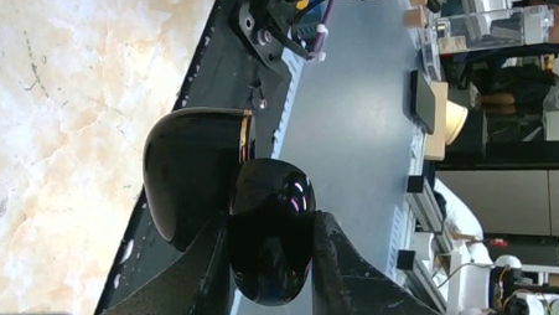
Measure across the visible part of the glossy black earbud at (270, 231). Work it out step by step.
True size ≈ 3.7 cm
Opposite edges: (265, 304), (275, 161)
Size in the image = √((275 − 265)² + (304 − 161)²) = 143 px
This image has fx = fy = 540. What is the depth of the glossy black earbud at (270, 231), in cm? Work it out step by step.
Distance from the camera = focal length × true size / size in the image = 540 × 3.7 / 143 = 14.0 cm
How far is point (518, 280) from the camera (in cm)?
94.5
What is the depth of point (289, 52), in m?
0.49
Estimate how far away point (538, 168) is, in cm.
417.1
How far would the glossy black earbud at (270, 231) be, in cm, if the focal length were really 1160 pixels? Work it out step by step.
Distance from the camera = focal length × true size / size in the image = 1160 × 3.7 / 143 = 30.0 cm
